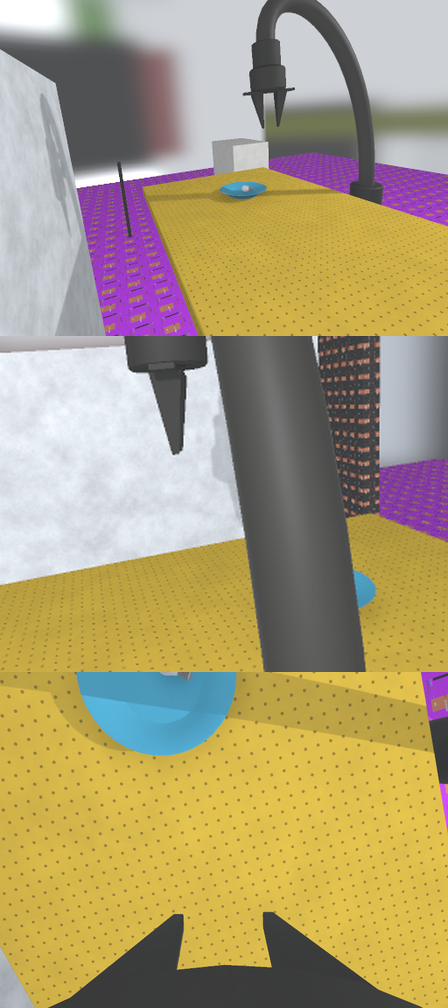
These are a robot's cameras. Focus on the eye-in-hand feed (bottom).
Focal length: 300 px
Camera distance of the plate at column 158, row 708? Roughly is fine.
12 in
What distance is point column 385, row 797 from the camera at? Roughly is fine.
14 in
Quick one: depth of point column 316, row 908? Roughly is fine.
15 in
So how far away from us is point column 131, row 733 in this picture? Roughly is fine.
12 in
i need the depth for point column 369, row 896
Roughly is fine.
15 in
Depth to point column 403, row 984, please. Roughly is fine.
16 in
